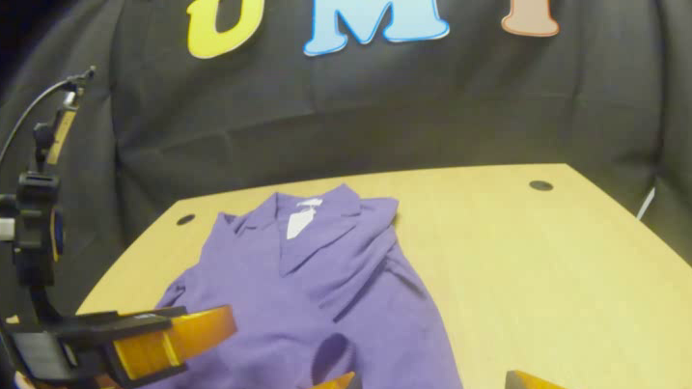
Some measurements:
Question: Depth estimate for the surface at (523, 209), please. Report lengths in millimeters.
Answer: The depth is 484mm.

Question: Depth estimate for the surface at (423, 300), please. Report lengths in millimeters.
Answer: The depth is 322mm.

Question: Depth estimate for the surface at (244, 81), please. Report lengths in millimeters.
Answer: The depth is 760mm.

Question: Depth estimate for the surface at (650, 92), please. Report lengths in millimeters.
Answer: The depth is 468mm.

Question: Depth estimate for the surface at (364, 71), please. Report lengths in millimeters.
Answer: The depth is 684mm.

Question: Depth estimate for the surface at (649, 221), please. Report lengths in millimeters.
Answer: The depth is 533mm.

